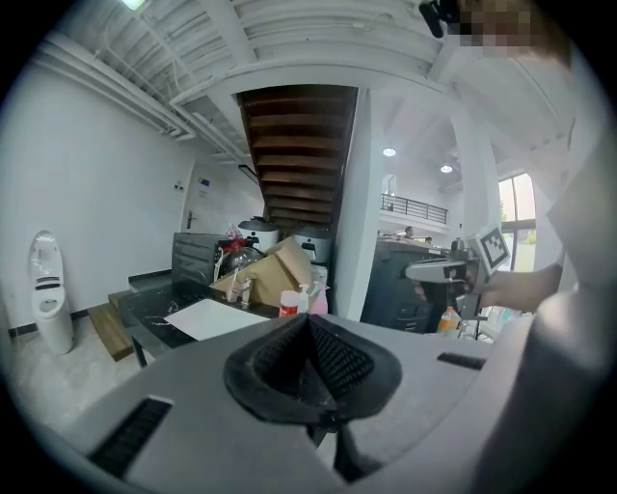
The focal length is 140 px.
Q1. I'm trying to figure out how much farther back the surface at <319, 204> is than the surface at <399, 242>. Any idea?
A1. 5.2 ft

Q2. Which is the more faraway one, the red bottle near <288, 305> or the surface at <349, 238>?
A2. The surface at <349, 238>

Q3. camera distance: the surface at <337, 214> less than the surface at <376, 275>?
A3. No

